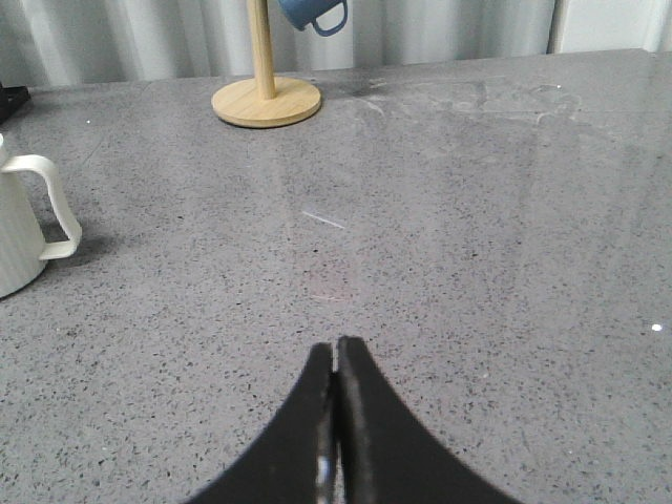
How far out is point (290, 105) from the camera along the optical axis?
586mm

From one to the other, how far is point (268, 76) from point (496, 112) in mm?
256

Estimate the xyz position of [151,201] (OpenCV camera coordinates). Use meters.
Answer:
(-0.158, -0.034, 0.452)

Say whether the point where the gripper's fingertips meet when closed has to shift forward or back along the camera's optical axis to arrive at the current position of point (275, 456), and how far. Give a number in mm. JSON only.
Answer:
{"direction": "back", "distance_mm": 45}

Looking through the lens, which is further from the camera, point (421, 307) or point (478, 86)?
point (478, 86)

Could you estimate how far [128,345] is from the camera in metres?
0.314

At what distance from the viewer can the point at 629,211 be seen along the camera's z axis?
0.400 metres

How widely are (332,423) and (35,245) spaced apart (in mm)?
351

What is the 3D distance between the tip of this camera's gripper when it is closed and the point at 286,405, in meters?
0.033

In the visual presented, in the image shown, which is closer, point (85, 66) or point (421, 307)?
point (421, 307)

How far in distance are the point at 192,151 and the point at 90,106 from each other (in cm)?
21.2

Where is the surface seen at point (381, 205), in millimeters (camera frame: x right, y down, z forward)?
(41, -29, 427)

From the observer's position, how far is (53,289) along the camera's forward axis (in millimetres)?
361

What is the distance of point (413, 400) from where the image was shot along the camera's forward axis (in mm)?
271

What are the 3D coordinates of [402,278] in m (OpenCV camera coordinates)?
(0.047, 0.026, 0.350)

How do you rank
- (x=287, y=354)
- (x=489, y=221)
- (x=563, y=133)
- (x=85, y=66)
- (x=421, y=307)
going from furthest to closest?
(x=85, y=66)
(x=563, y=133)
(x=489, y=221)
(x=421, y=307)
(x=287, y=354)

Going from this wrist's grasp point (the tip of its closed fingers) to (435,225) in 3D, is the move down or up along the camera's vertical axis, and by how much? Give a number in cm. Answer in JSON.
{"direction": "up", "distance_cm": 4.3}

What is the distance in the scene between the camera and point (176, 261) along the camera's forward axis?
37.8cm

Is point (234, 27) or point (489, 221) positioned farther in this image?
point (234, 27)

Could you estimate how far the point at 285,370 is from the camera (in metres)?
0.292

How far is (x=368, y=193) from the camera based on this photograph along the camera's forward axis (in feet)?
1.453

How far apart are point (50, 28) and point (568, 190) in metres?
0.666

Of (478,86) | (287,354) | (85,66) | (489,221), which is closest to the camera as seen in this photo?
(287,354)

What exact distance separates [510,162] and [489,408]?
10.81 inches

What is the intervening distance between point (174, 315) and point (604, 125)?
45.2cm

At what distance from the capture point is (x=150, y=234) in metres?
0.410

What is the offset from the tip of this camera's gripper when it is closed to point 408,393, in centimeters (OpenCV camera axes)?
(3.7, 4.9, 15.8)
